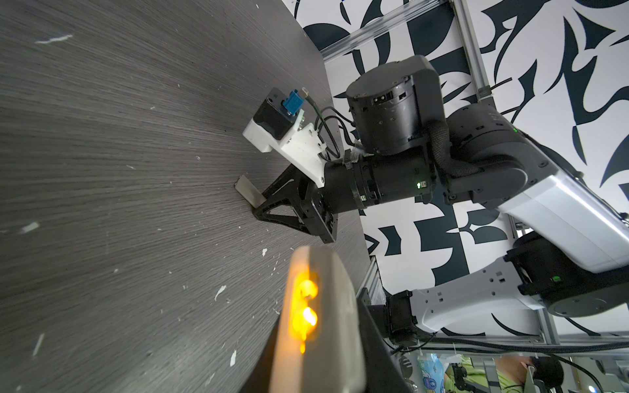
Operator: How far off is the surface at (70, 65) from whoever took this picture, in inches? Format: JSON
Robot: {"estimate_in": 5.9}
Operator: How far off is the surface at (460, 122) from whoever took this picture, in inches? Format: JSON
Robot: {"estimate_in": 8.1}
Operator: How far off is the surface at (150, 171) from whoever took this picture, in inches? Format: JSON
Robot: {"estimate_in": 7.1}
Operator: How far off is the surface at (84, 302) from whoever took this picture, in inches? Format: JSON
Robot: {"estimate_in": 5.2}
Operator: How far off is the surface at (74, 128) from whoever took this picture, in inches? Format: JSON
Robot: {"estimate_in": 5.7}
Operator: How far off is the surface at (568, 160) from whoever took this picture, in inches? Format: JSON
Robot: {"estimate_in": 23.6}
